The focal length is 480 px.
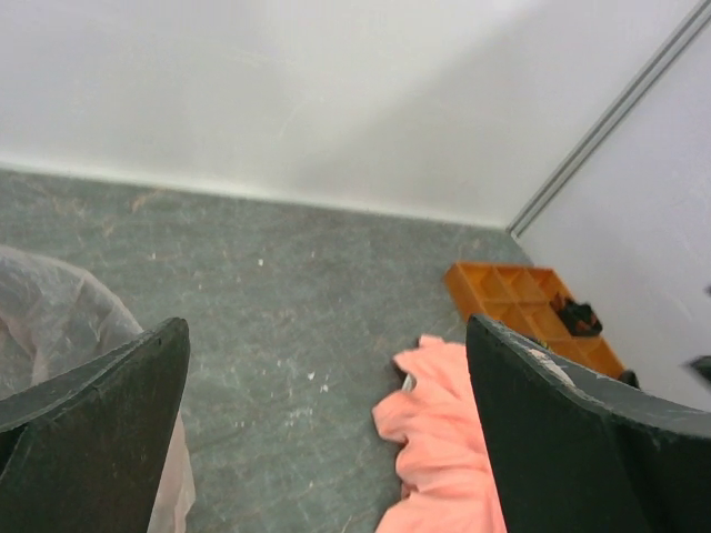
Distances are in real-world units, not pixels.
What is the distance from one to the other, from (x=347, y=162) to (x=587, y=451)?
826 millimetres

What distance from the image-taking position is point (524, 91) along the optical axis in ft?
2.88

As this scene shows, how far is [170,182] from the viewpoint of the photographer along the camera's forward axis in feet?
2.54

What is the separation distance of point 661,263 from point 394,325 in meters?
0.51

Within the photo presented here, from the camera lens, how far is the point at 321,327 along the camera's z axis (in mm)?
702

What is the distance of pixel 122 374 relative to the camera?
0.10 m

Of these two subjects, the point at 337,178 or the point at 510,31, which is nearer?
the point at 510,31

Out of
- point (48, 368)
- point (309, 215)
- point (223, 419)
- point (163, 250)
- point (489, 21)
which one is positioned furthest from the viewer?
point (309, 215)

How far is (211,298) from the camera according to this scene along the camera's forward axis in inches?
25.80

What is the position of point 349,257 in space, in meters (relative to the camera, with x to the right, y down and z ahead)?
(-0.012, -0.016, 0.835)

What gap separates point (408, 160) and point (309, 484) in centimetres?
60.6

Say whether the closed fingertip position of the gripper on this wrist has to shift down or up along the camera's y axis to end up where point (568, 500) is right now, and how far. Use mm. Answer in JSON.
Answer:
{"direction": "down", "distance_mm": 23}

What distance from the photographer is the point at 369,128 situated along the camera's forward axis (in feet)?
2.74

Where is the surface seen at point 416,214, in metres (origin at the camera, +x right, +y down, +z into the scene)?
(0.125, -0.108, 1.013)

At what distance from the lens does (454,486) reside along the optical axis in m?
0.59

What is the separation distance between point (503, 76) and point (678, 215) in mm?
393

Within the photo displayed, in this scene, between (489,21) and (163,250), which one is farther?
(489,21)

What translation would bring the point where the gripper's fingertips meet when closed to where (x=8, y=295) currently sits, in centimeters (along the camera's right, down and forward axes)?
(-19.4, -0.2, 11.9)

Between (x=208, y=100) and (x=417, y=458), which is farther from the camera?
(x=208, y=100)

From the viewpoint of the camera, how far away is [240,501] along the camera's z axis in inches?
19.48

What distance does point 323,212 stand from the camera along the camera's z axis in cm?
89.2

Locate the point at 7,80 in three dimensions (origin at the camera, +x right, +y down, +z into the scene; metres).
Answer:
(-0.455, -0.243, 0.600)

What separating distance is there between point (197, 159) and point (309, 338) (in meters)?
0.35

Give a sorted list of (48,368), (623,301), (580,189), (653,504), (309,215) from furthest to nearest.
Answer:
(580,189)
(623,301)
(309,215)
(48,368)
(653,504)

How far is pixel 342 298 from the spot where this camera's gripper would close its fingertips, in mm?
612

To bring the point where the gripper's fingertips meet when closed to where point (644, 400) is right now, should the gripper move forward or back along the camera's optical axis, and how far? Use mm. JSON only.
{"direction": "back", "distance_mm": 63}

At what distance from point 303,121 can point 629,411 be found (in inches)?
30.07
